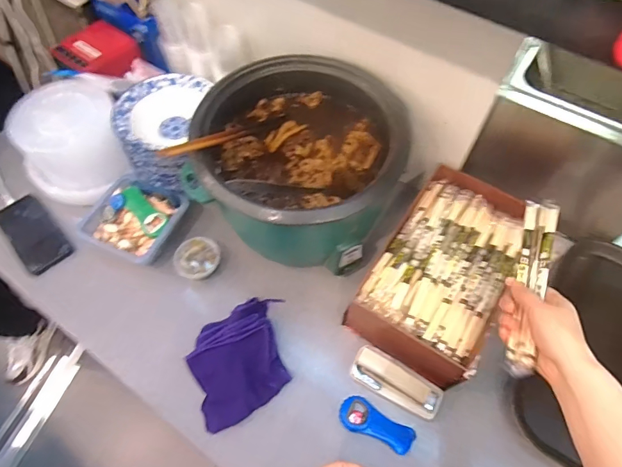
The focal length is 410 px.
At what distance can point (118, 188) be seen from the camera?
671 mm

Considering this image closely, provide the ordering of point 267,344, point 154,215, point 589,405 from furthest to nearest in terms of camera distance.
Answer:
point 154,215, point 267,344, point 589,405

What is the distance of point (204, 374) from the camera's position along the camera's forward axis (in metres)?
0.58

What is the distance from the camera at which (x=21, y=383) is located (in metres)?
1.27

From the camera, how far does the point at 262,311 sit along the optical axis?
637 millimetres

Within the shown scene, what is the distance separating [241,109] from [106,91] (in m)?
0.26

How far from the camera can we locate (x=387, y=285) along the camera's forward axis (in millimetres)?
569

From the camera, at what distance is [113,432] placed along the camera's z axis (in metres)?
1.29

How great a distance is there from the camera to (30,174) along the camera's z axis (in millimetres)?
725

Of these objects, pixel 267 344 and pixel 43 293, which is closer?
pixel 267 344

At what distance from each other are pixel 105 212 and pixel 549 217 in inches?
25.91

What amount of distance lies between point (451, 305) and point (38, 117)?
28.25 inches

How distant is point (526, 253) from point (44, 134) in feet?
2.51

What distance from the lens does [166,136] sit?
2.171ft

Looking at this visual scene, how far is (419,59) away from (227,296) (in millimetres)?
469

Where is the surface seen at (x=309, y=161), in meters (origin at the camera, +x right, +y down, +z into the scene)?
(-0.003, -0.102, 0.584)

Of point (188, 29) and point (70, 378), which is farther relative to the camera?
point (70, 378)

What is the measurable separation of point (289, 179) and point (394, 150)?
14.8cm

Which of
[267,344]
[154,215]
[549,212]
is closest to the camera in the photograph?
[549,212]

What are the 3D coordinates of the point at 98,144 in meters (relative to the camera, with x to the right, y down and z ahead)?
(-0.369, -0.154, 0.710)

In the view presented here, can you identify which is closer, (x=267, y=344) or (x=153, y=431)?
(x=267, y=344)

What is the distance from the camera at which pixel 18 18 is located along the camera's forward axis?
0.70 meters

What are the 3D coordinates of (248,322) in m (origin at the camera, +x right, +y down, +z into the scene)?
(-0.093, 0.133, 0.607)
